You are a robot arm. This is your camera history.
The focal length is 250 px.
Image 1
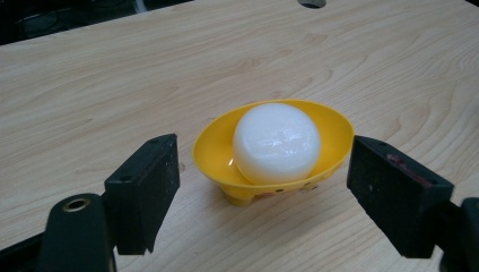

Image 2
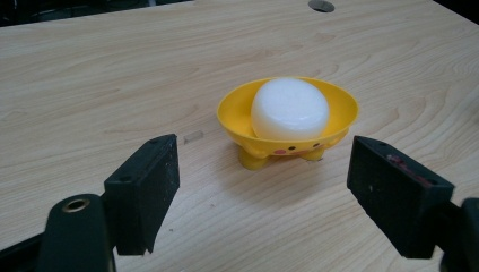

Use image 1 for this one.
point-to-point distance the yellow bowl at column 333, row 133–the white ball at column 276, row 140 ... 0.061 meters
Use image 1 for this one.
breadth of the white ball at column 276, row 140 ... 0.063 meters
